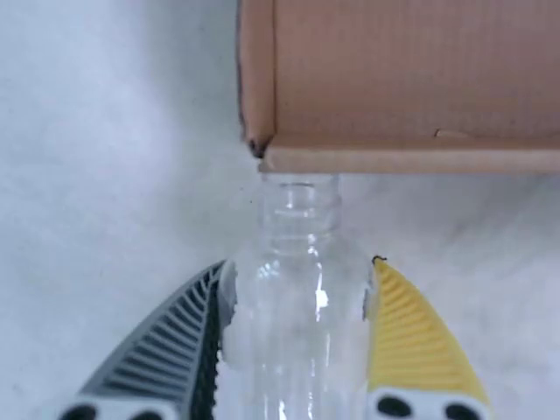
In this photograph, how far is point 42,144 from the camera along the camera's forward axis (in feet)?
0.432

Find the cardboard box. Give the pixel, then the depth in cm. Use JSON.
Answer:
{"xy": [394, 79], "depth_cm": 12.2}

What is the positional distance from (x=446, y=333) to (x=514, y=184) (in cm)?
5.6

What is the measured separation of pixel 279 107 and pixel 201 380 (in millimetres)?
82

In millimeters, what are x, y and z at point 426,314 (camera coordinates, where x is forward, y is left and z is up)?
(120, -44, -32)

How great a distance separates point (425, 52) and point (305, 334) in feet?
0.309

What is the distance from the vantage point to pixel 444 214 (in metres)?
0.133

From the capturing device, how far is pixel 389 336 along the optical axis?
4.44 inches

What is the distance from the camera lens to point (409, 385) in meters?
0.097

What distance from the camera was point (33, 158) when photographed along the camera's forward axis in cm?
13.3

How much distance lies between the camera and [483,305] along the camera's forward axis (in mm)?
139

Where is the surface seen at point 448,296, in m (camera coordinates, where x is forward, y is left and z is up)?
(0.138, -0.058, -0.030)

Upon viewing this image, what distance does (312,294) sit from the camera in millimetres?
125

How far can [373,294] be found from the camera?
0.131 m

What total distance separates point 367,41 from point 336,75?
1.3 centimetres

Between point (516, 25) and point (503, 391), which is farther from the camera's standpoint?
point (503, 391)

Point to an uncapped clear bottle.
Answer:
[299,211]
